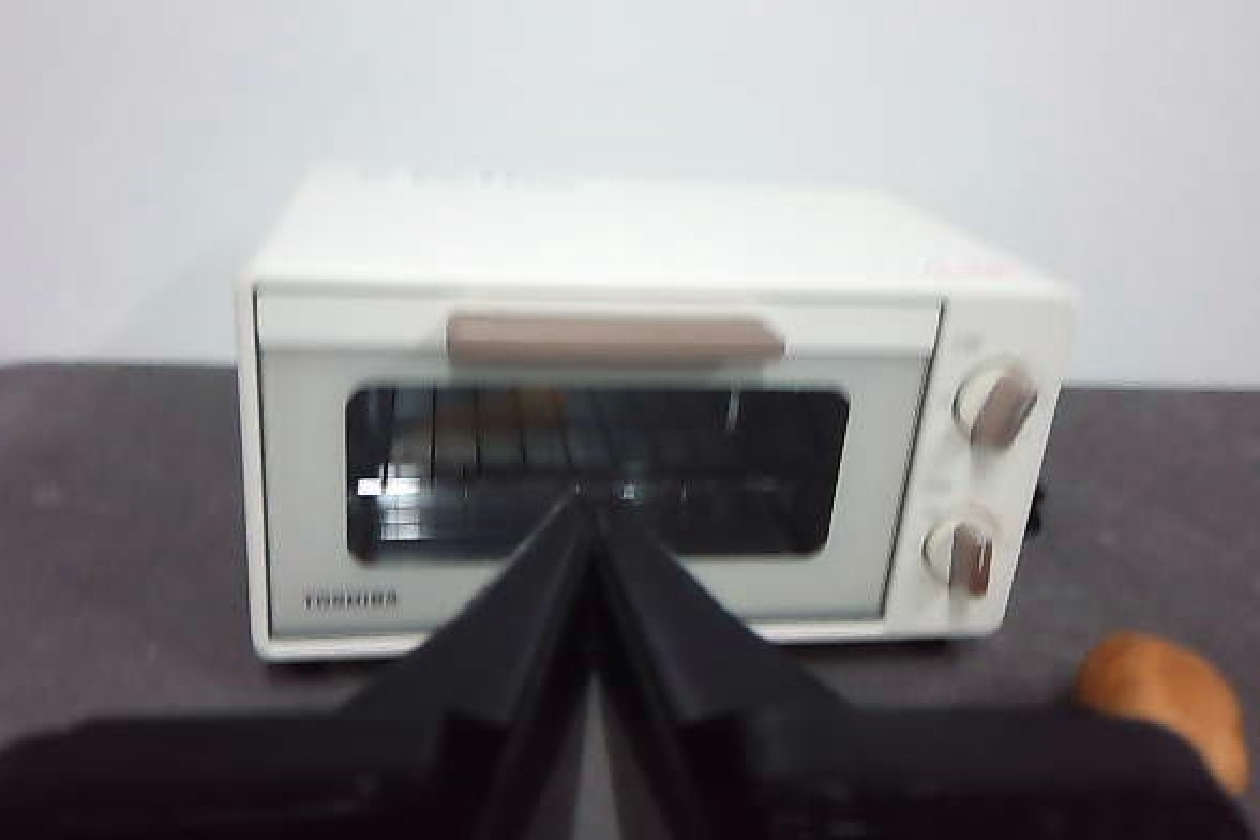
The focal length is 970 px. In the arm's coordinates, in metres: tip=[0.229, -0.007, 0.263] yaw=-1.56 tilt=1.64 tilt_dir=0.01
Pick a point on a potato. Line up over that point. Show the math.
Potato: pixel (1166, 701)
Going straight down, the gripper lands: below the picture
Gap right in the picture ≈ 0.254 m
Gap up in the picture ≈ 0.232 m
Picture right, in the arm's axes = (cos(yaw), sin(yaw)) = (cos(-1.56), sin(-1.56)) = (0.011, -1.000)
Picture up, in the arm's axes = (-sin(yaw), cos(yaw)) = (1.000, 0.011)
Move = gap right * picture right + gap up * picture up = 0.254 * (0.011, -1.000) + 0.232 * (1.000, 0.011) = (0.235, -0.251) m
Goal = tip + move = (0.229, -0.007) + (0.235, -0.251) = (0.464, -0.258) m
Length of the move = sqrt(0.235^2 + (-0.251)^2) = 0.344 m
Lined up before the move (within 0.02 m)? 0.344 >= 0.02, so no
